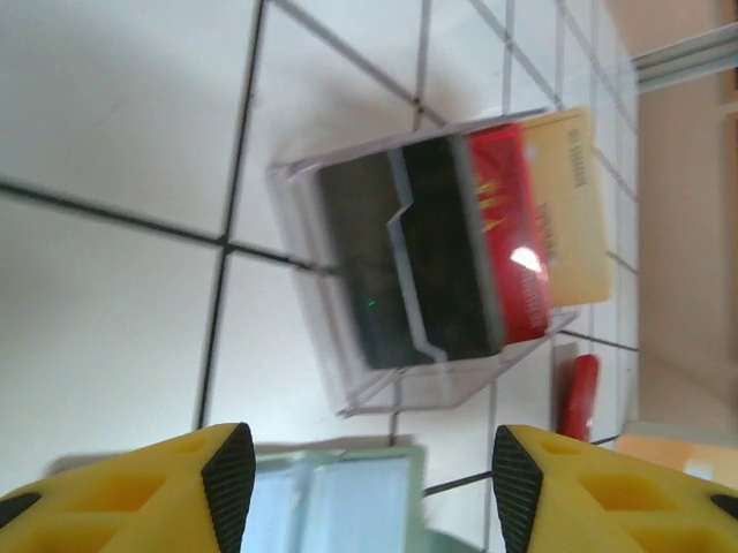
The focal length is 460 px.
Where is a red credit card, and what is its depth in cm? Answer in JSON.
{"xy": [498, 149], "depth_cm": 18.2}
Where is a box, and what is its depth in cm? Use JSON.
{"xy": [567, 198], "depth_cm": 20.7}
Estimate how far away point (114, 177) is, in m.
0.130
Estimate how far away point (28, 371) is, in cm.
11.3
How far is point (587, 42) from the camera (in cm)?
47.7
